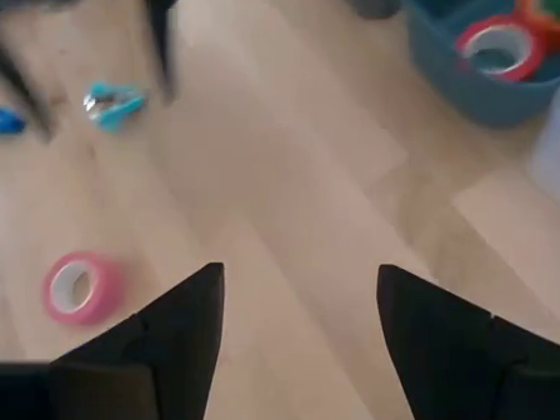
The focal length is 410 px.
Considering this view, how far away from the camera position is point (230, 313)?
325 mm

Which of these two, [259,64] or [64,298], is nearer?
[64,298]

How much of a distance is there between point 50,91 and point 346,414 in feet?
1.470

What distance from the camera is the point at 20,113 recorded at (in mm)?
451

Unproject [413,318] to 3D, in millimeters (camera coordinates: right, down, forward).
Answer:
(28, 23, 87)

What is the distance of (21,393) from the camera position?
0.107ft

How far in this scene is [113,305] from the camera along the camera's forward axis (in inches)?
13.65

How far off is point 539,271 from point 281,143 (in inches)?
8.73

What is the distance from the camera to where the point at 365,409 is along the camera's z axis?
0.929ft

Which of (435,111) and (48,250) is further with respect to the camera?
(48,250)

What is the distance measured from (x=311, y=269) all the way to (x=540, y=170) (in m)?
0.181

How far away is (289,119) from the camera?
37.2 centimetres

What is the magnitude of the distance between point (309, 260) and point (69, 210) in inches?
9.60

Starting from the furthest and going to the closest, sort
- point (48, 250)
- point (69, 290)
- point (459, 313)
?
1. point (48, 250)
2. point (69, 290)
3. point (459, 313)

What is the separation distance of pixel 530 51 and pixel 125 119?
14.37 inches

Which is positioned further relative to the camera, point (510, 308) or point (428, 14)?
point (428, 14)

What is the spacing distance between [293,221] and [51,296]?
0.704 ft

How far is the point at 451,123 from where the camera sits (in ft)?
1.108

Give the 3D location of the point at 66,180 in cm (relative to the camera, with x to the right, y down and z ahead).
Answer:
(-21.8, -3.0, 40.5)

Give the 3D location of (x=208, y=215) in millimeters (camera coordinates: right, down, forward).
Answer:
(-64, 5, 358)

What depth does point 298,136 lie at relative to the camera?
36.5 centimetres

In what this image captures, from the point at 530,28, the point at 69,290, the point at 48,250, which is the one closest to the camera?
the point at 530,28

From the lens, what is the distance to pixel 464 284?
0.972ft
